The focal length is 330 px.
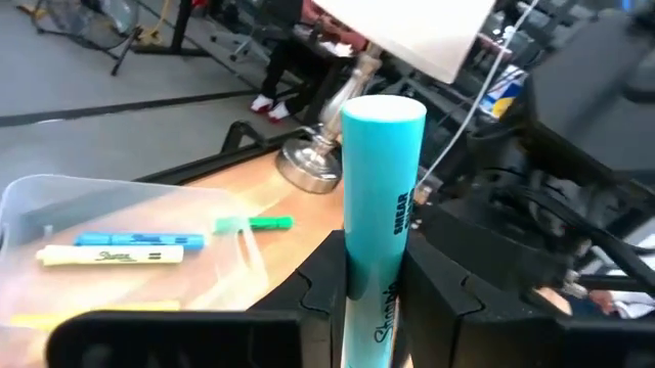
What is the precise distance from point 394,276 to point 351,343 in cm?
2.8

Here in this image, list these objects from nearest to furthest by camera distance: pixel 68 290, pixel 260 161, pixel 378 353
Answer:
pixel 378 353 < pixel 68 290 < pixel 260 161

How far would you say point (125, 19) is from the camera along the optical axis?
2.16m

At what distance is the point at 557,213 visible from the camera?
0.18 meters

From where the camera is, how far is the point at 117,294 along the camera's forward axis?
1.037 ft

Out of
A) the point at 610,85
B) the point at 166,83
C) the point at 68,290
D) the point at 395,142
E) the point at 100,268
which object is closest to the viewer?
the point at 395,142

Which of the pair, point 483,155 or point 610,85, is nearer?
point 610,85

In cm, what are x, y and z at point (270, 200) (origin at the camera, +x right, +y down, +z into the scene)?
(-9.7, 2.2, 53.9)

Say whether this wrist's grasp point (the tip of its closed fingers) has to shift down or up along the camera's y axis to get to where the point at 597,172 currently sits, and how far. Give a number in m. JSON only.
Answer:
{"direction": "up", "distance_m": 0.026}

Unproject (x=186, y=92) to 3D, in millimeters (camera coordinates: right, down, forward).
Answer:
(-1081, -714, 2481)

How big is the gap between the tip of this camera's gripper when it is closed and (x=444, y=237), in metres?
0.08

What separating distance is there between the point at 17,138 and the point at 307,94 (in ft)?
5.88

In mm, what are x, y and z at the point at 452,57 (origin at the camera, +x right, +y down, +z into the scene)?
(168, -178, 452)

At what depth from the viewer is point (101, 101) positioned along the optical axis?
75.78 inches

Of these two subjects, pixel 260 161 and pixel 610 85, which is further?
pixel 260 161

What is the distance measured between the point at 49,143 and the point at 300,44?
1539mm

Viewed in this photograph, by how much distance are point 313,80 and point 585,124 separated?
2426 mm

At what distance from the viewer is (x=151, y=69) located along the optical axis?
2492 mm

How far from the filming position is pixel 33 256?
304mm

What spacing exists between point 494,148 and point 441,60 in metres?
0.28

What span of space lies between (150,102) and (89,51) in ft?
2.07

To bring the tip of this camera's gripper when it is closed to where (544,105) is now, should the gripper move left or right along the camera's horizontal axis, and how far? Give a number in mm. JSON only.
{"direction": "right", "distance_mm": 85}

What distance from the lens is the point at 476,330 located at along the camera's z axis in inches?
1.93

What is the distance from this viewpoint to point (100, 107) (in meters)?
1.88

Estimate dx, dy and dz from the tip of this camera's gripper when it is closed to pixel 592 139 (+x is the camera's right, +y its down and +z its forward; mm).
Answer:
(100, -39, 28)

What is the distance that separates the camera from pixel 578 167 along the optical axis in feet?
0.49

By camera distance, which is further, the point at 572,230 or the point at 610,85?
the point at 572,230
